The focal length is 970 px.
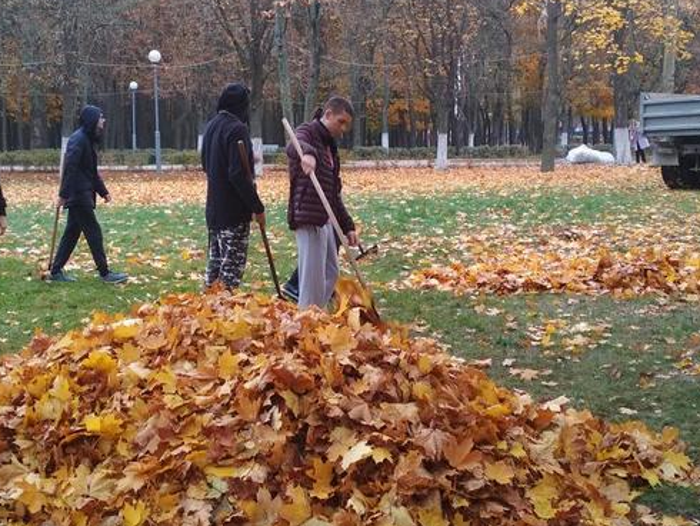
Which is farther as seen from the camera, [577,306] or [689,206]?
[689,206]

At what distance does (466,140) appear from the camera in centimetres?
5560

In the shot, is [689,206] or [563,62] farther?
[563,62]

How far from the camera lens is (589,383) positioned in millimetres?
6043

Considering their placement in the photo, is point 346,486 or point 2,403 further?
point 2,403

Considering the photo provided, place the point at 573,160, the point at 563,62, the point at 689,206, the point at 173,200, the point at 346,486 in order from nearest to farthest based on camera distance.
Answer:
the point at 346,486
the point at 689,206
the point at 173,200
the point at 573,160
the point at 563,62

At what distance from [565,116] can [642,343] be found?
51.8m

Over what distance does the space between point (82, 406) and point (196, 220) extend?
1117 cm

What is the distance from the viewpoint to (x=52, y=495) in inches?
154

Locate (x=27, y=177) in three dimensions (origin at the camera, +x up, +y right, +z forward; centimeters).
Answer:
(274, -1042, 3084)

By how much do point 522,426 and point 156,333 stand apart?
73.5 inches

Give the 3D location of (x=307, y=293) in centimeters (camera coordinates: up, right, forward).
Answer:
(-21, -29, 675)

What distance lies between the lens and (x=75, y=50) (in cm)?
3278

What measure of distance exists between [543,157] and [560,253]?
692 inches

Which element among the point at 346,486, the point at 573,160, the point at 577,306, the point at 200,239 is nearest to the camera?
the point at 346,486

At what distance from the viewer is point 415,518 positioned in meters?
3.67

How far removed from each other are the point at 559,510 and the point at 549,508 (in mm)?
55

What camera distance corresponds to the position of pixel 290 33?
39.9 meters

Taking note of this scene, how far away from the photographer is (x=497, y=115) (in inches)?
2114

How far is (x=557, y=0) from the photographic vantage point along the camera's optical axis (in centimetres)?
2661

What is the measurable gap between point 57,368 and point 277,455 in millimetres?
1455

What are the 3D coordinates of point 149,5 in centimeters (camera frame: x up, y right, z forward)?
(1119, -871, 4121)

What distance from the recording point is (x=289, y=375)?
13.3 feet
